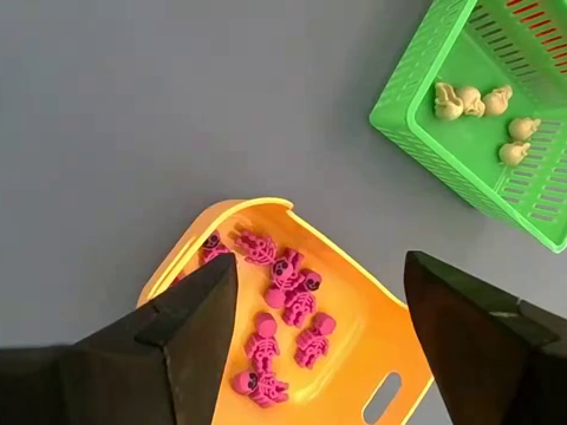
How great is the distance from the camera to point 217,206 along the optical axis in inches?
7.18

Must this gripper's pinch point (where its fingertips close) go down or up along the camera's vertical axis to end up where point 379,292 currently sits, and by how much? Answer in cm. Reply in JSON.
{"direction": "down", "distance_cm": 2.5}

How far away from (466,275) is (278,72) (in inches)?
6.12

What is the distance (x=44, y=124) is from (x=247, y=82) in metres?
0.10

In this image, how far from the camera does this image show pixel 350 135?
0.23 meters

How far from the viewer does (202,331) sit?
0.241ft

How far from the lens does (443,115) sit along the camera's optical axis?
0.24m

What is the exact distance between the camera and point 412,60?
213 mm

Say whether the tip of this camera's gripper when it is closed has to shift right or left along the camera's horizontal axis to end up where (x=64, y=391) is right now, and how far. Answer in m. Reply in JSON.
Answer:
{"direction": "left", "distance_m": 0.032}

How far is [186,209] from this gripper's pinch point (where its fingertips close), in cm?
11.1

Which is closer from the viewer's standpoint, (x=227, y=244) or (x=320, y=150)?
(x=227, y=244)

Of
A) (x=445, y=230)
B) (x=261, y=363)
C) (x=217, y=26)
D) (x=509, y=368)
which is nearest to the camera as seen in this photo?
(x=509, y=368)

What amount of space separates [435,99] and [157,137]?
0.560 feet

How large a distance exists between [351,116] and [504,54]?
0.12 metres

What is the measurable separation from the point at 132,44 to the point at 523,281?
1.079 ft

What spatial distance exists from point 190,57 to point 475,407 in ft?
0.60

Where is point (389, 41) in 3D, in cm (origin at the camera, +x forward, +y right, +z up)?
(22.9, 6.4, 10.3)

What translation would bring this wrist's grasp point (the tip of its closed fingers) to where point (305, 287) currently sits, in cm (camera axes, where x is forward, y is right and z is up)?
(10.8, 0.1, -2.4)

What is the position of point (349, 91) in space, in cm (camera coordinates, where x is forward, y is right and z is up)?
(22.4, 3.9, 7.1)

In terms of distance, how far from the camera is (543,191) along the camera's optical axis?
10.43 inches

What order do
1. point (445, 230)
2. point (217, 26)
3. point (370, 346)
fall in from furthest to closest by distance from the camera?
point (445, 230), point (370, 346), point (217, 26)

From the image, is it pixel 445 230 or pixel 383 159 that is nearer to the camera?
pixel 383 159

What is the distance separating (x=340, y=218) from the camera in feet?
0.77

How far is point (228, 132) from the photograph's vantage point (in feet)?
0.66

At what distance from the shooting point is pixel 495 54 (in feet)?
0.82

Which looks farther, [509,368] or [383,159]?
[383,159]

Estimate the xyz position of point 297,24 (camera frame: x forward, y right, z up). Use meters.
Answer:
(0.206, 0.007, 0.102)
